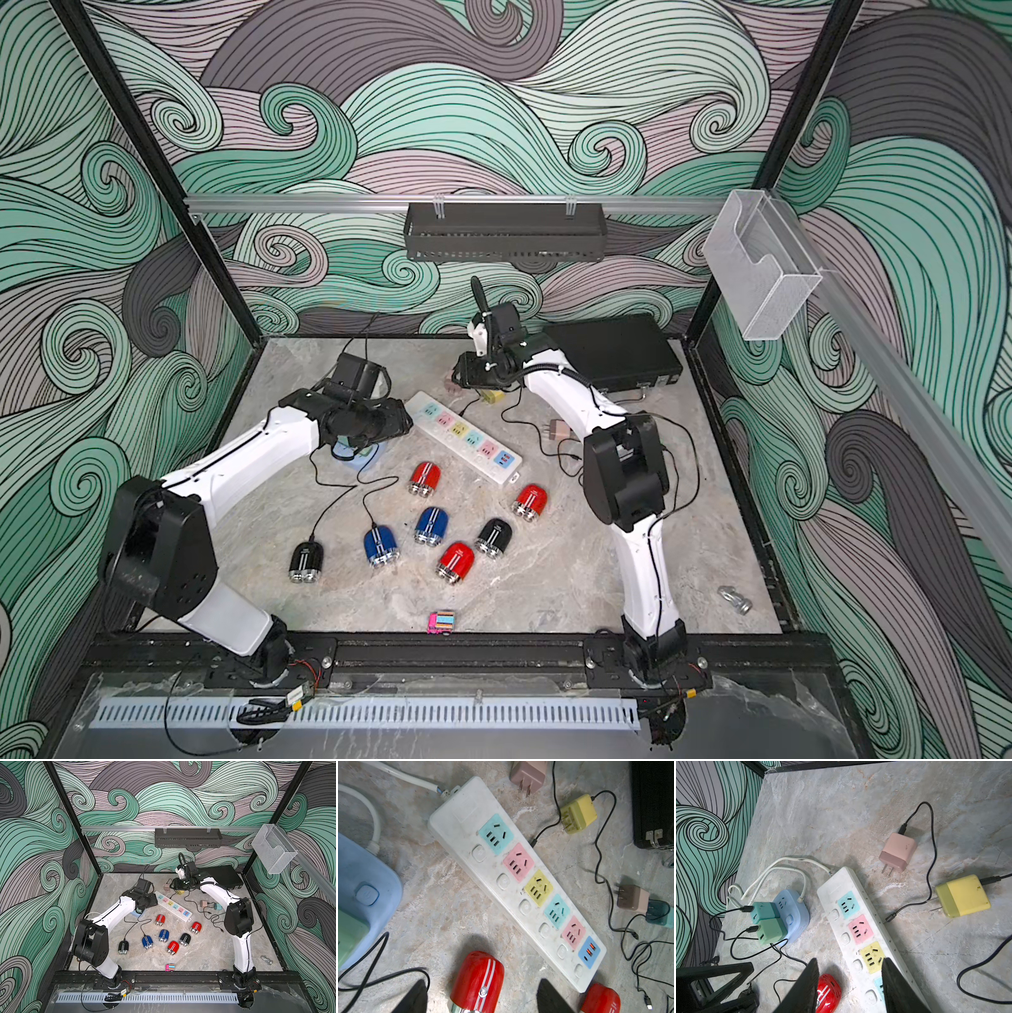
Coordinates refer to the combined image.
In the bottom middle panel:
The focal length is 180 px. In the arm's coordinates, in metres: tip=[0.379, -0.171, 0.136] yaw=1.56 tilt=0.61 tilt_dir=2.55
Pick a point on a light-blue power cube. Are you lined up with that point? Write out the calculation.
Light-blue power cube: pixel (341, 876)
Going straight down, the gripper lands at: (444, 933)
Gap right in the image ≈ -0.094 m
Gap up in the image ≈ 0.060 m
Image right, in the arm's axes = (cos(yaw), sin(yaw)) = (cos(1.56), sin(1.56)) = (0.011, 1.000)
Image up, in the arm's axes = (-sin(yaw), cos(yaw)) = (-1.000, 0.011)
Move = gap right * image right + gap up * image up = -0.094 * (0.011, 1.000) + 0.060 * (-1.000, 0.011) = (-0.061, -0.093) m
Goal = tip + move = (0.379, -0.171) + (-0.061, -0.093) = (0.318, -0.264) m
Length of the move = sqrt((-0.061)^2 + (-0.093)^2) = 0.111 m
Lined up (within 0.02 m)? 0.111 >= 0.02, so no
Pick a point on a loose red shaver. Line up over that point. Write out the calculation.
Loose red shaver: pixel (478, 986)
Going straight down, the gripper lands at: (444, 933)
Gap right in the image ≈ 0.033 m
Gap up in the image ≈ -0.051 m
Image right, in the arm's axes = (cos(yaw), sin(yaw)) = (cos(1.56), sin(1.56)) = (0.011, 1.000)
Image up, in the arm's axes = (-sin(yaw), cos(yaw)) = (-1.000, 0.011)
Move = gap right * image right + gap up * image up = 0.033 * (0.011, 1.000) + (-0.051) * (-1.000, 0.011) = (0.051, 0.032) m
Goal = tip + move = (0.379, -0.171) + (0.051, 0.032) = (0.430, -0.139) m
Length of the move = sqrt(0.051^2 + 0.032^2) = 0.060 m
Already lined up (within 0.02 m)? 0.060 >= 0.02, so no
